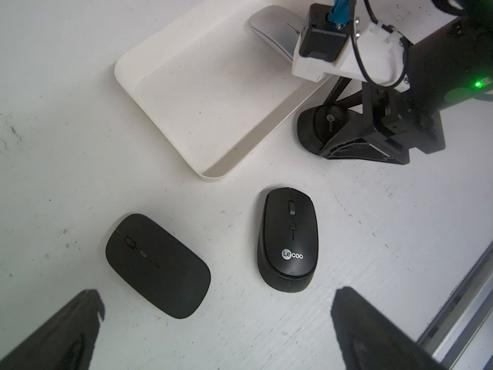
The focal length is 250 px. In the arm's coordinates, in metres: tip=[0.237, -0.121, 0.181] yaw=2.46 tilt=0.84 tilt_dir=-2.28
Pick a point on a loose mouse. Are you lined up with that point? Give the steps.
Loose mouse: pixel (287, 241)
Where the gripper would land if lowered straight down: (215, 275)
Offset right in the picture ≈ 0.071 m
Offset up in the picture ≈ 0.030 m
Picture right, in the arm's axes = (cos(yaw), sin(yaw)) = (cos(2.46), sin(2.46)) = (-0.777, 0.630)
Picture up, in the arm's axes = (-sin(yaw), cos(yaw)) = (-0.630, -0.777)
Move = offset right * picture right + offset up * picture up = 0.071 * (-0.777, 0.630) + 0.030 * (-0.630, -0.777) = (-0.074, 0.021) m
Goal = tip + move = (0.237, -0.121) + (-0.074, 0.021) = (0.163, -0.100) m
Distance to move = sqrt((-0.074)^2 + 0.021^2) = 0.077 m
Lined up (within 0.02 m)? 0.077 >= 0.02, so no
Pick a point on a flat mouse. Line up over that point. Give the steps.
Flat mouse: pixel (156, 265)
Where the gripper would land if lowered straight down: (215, 275)
Offset right in the picture ≈ -0.058 m
Offset up in the picture ≈ 0.010 m
Picture right, in the arm's axes = (cos(yaw), sin(yaw)) = (cos(2.46), sin(2.46)) = (-0.777, 0.630)
Picture up, in the arm's axes = (-sin(yaw), cos(yaw)) = (-0.630, -0.777)
Move = offset right * picture right + offset up * picture up = -0.058 * (-0.777, 0.630) + 0.010 * (-0.630, -0.777) = (0.039, -0.044) m
Goal = tip + move = (0.237, -0.121) + (0.039, -0.044) = (0.276, -0.165) m
Distance to move = sqrt(0.039^2 + (-0.044)^2) = 0.059 m
Already lined up (within 0.02 m)? 0.059 >= 0.02, so no
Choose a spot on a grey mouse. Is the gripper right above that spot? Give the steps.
Grey mouse: pixel (276, 30)
Where the gripper would land if lowered straight down: (215, 275)
Offset right in the picture ≈ 0.088 m
Offset up in the picture ≈ 0.309 m
Picture right, in the arm's axes = (cos(yaw), sin(yaw)) = (cos(2.46), sin(2.46)) = (-0.777, 0.630)
Picture up, in the arm's axes = (-sin(yaw), cos(yaw)) = (-0.630, -0.777)
Move = offset right * picture right + offset up * picture up = 0.088 * (-0.777, 0.630) + 0.309 * (-0.630, -0.777) = (-0.263, -0.185) m
Goal = tip + move = (0.237, -0.121) + (-0.263, -0.185) = (-0.026, -0.306) m
Distance to move = sqrt((-0.263)^2 + (-0.185)^2) = 0.322 m
Lined up (within 0.02 m)? 0.322 >= 0.02, so no
